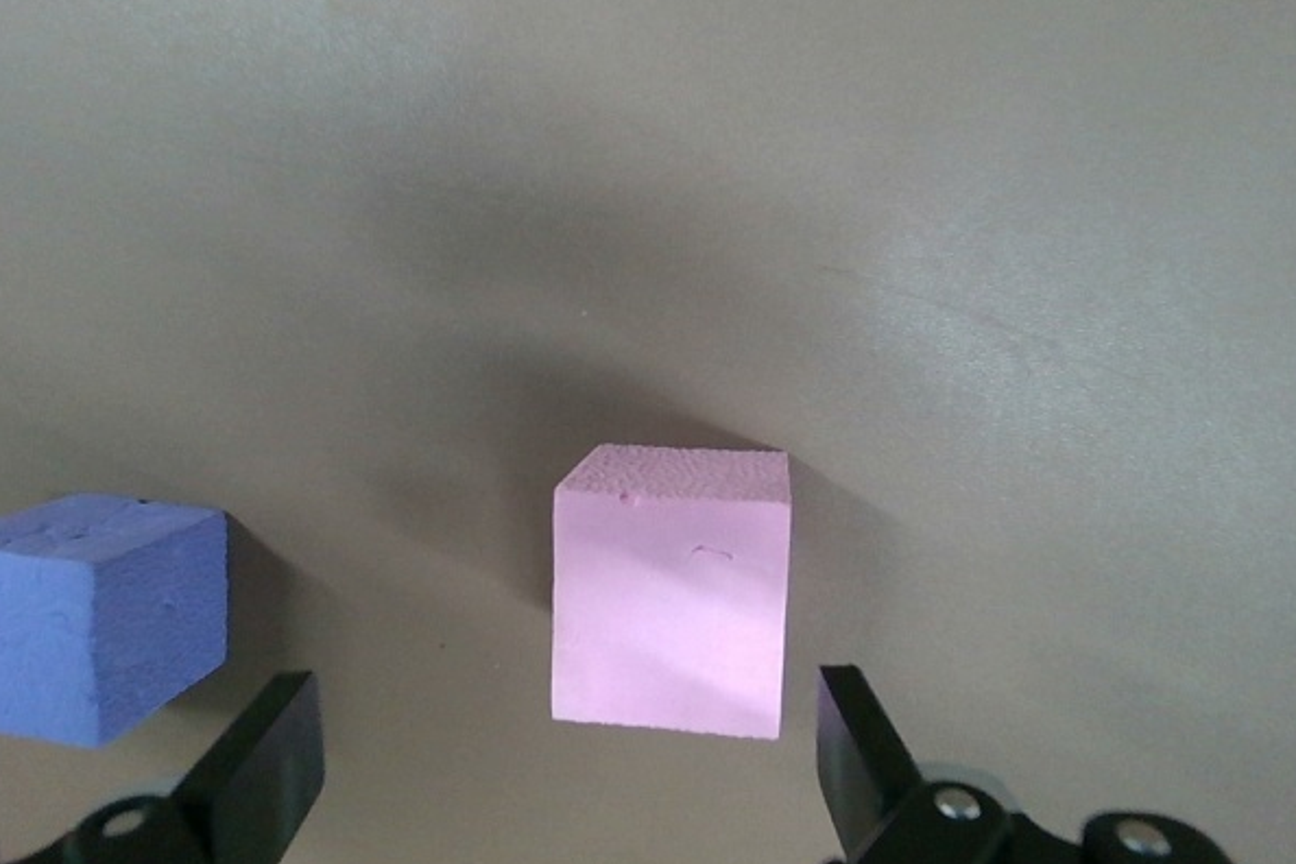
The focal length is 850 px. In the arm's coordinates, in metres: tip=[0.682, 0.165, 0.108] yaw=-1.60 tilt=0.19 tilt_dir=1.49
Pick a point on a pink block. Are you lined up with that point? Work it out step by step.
Pink block: at (673, 537)
Going straight down, the gripper lands at: (623, 581)
Error right in the image ≈ 0.013 m
Error up in the image ≈ 0.012 m
Image right, in the arm's axes = (cos(yaw), sin(yaw)) = (cos(-1.60), sin(-1.60)) = (-0.029, -1.000)
Image up, in the arm's axes = (-sin(yaw), cos(yaw)) = (1.000, -0.029)
Move = error right × image right + error up × image up = 0.013 × (-0.029, -1.000) + 0.012 × (1.000, -0.029) = (0.012, -0.013) m
Goal = tip + move = (0.682, 0.165) + (0.012, -0.013) = (0.694, 0.152) m
Length of the move = √(0.012² + (-0.013)²) = 0.018 m
Lined up (within 0.02 m)? 0.018 < 0.02, so yes
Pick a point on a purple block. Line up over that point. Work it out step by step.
Purple block: at (81, 607)
Going straight down, the gripper lands at: (623, 581)
Error right in the image ≈ -0.160 m
Error up in the image ≈ -0.015 m
Image right, in the arm's axes = (cos(yaw), sin(yaw)) = (cos(-1.60), sin(-1.60)) = (-0.029, -1.000)
Image up, in the arm's axes = (-sin(yaw), cos(yaw)) = (1.000, -0.029)
Move = error right × image right + error up × image up = -0.160 × (-0.029, -1.000) + (-0.015) × (1.000, -0.029) = (-0.010, 0.160) m
Goal = tip + move = (0.682, 0.165) + (-0.010, 0.160) = (0.672, 0.325) m
Length of the move = √((-0.010)² + 0.160²) = 0.160 m
Lined up before the move (within 0.02 m)? 0.160 ≥ 0.02, so no
